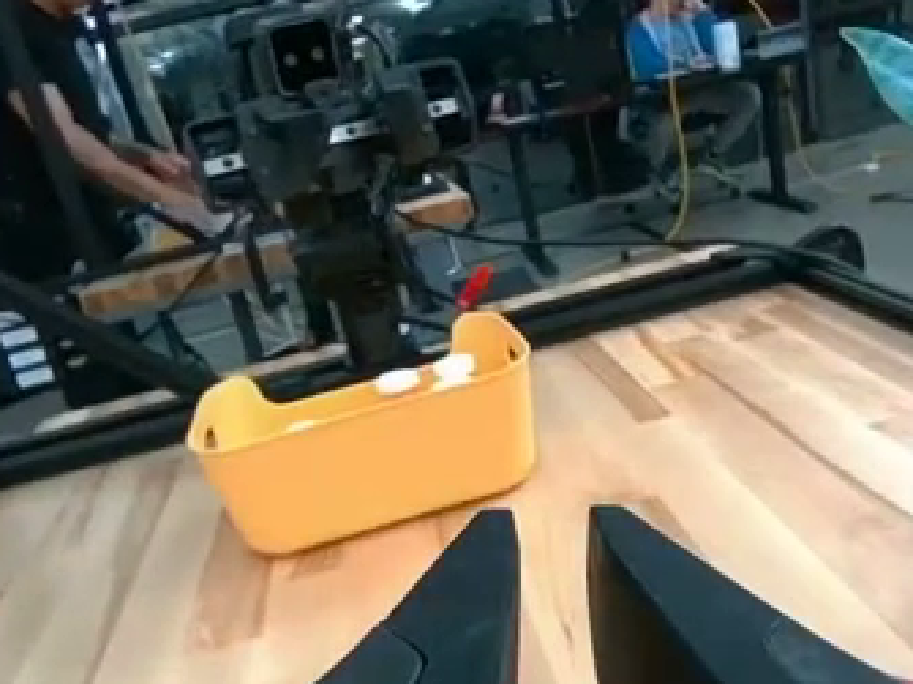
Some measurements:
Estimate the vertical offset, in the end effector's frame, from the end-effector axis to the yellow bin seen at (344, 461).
14.6 cm down
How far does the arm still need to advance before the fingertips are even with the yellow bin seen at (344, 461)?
roughly 34.9 cm
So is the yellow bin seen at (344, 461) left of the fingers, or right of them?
left
